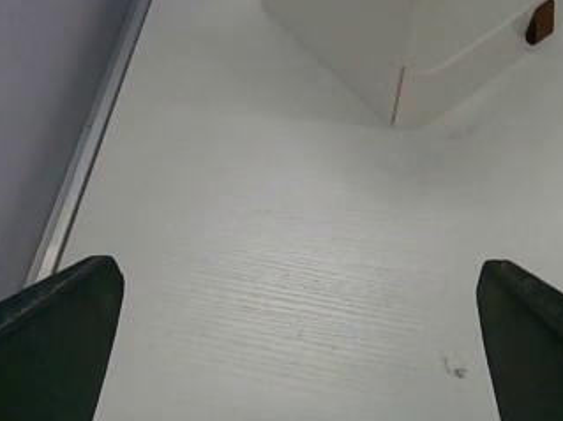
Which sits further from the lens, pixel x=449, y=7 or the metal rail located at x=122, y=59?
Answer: metal rail located at x=122, y=59
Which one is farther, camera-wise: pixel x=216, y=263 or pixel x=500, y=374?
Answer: pixel x=216, y=263
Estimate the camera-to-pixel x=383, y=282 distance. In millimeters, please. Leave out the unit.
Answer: 484
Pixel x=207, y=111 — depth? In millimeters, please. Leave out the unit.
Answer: 555
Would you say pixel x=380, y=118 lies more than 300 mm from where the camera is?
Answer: Yes.
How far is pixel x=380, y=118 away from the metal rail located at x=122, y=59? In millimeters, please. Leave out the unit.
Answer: 223
